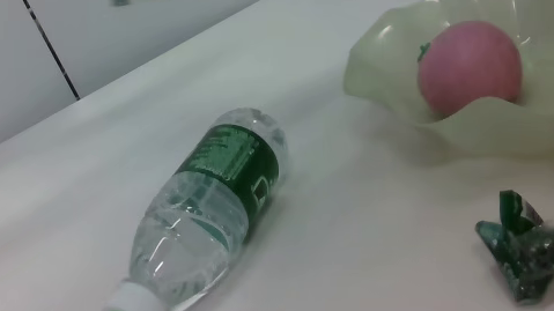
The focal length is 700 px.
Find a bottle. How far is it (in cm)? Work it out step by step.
Location: (192, 231)
Edges: (153, 202), (238, 253)
Size in pixels = √((238 − 153)² + (253 − 202)²) = 99 px
Real size ≈ 6.0 cm
Distance from the camera = focal length × real size ÷ size in pixels = 700 × 6.0 ÷ 99 = 42.4 cm
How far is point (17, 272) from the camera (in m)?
0.53
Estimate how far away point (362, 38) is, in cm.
52.8
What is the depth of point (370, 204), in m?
0.43
